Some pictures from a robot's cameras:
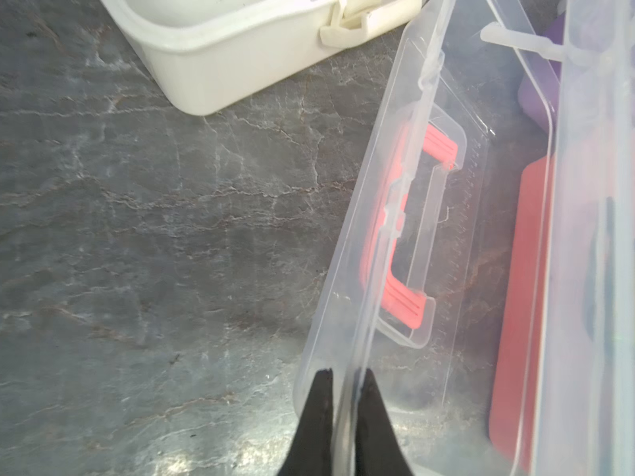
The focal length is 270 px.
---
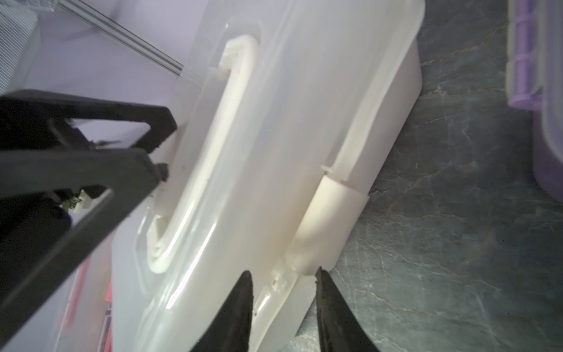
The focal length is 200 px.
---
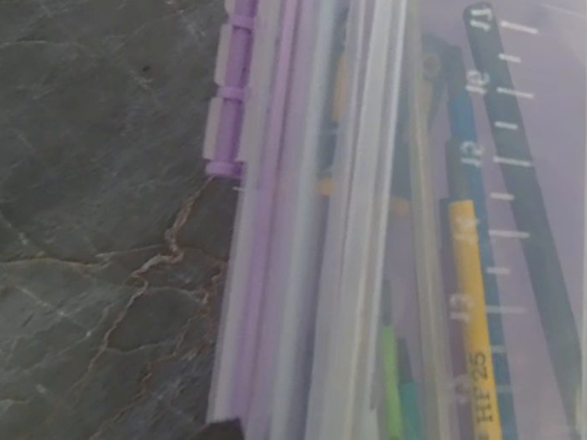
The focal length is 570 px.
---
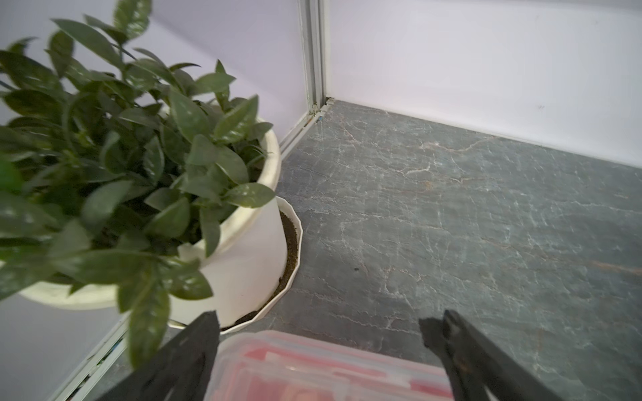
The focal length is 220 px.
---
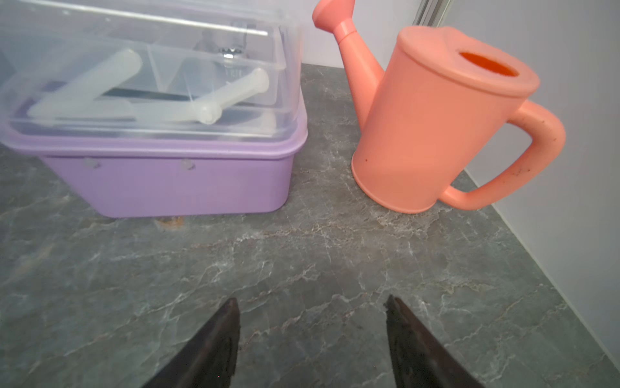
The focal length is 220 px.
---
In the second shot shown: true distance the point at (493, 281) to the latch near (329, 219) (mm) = 99
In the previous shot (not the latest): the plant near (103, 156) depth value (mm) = 96
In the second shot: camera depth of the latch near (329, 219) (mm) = 99
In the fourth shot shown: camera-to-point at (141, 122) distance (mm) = 120
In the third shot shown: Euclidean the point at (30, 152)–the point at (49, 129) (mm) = 8
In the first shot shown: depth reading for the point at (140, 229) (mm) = 173
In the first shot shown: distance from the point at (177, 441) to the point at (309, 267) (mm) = 122
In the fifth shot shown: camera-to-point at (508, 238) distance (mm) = 210
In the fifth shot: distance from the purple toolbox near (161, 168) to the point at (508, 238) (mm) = 299
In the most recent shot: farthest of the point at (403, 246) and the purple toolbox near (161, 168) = point at (403, 246)
